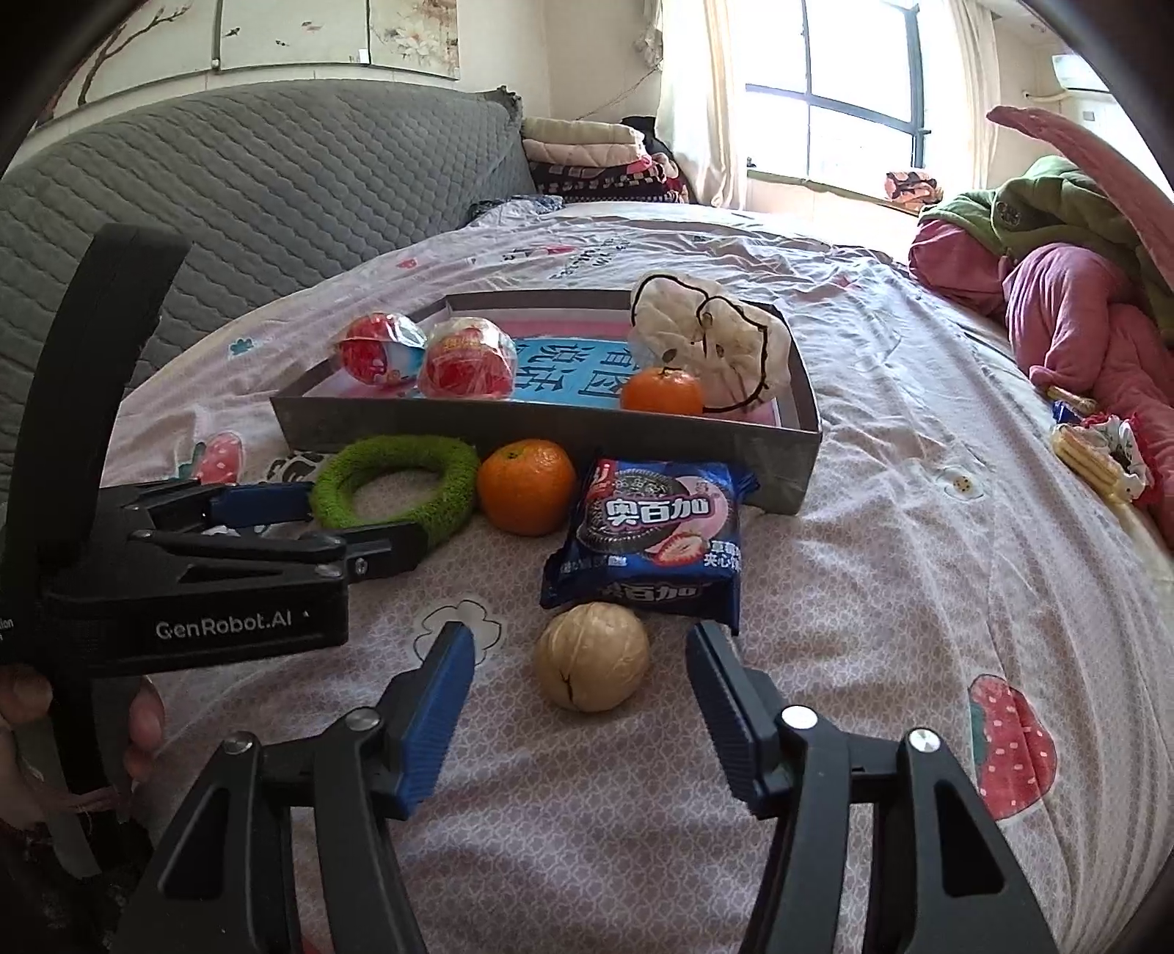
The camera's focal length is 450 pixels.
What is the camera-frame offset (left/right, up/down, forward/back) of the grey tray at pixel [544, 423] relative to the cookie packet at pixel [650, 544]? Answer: Left: 0.037 m; up: 0.046 m; forward: 0.044 m
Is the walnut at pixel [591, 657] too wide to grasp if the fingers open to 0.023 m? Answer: Yes
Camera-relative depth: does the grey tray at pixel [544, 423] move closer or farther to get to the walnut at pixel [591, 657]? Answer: Closer
